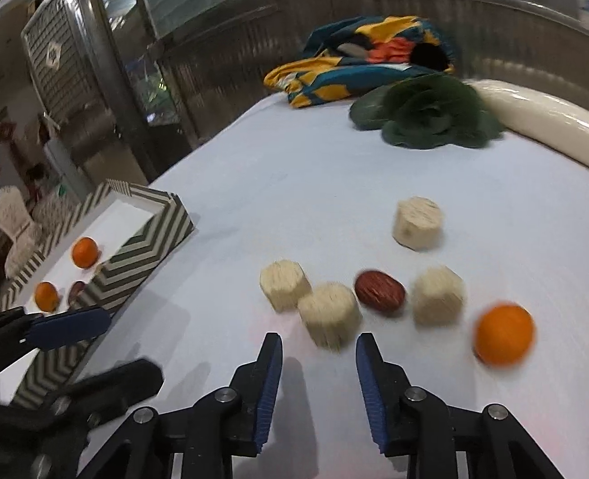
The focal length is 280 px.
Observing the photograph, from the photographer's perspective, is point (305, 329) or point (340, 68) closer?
point (305, 329)

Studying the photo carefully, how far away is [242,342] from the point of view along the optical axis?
0.477 feet

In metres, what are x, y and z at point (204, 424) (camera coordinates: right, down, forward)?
(-0.025, 0.048, 0.059)

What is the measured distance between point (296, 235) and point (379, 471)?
155mm

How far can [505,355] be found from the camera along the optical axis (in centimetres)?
8.7

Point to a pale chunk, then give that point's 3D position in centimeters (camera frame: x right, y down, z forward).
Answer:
(330,320), at (1.6, 3.7, 12.3)

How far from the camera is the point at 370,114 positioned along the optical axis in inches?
11.50

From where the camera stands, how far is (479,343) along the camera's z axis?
100mm

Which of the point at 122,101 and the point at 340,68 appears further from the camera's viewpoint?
the point at 122,101

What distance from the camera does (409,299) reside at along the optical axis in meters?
0.139

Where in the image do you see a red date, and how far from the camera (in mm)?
(380, 291), 132 mm

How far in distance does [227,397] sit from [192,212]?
216 millimetres

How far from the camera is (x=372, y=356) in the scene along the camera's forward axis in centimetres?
9.4

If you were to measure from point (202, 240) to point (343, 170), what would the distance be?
138 mm

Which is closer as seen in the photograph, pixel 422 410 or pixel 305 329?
pixel 422 410

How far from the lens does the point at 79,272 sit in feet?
0.807

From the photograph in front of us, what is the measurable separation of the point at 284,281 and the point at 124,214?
27.0cm

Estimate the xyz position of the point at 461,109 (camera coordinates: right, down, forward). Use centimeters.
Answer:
(17.2, -14.5, 23.4)

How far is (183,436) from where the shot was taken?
0.060m
